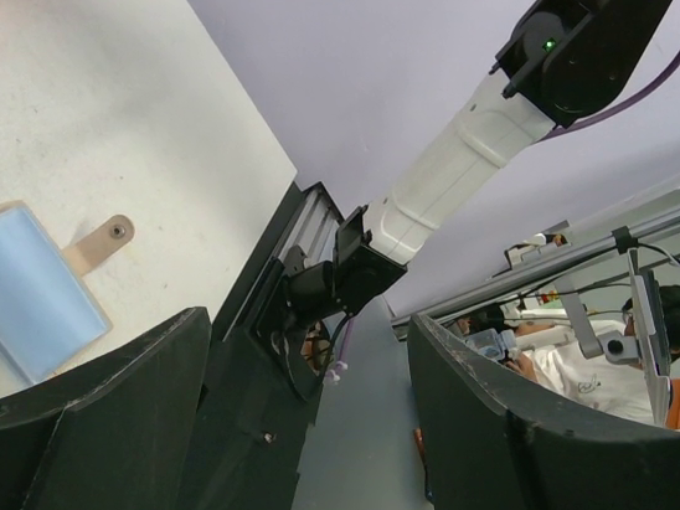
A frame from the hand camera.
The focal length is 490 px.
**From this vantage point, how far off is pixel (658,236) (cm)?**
74.9 cm

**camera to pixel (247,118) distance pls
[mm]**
697 mm

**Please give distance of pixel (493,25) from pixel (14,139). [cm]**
61.3 cm

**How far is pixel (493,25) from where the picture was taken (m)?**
0.686 m

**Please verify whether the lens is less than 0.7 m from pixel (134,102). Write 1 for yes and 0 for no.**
1

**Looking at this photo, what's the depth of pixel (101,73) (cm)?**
44.6 cm

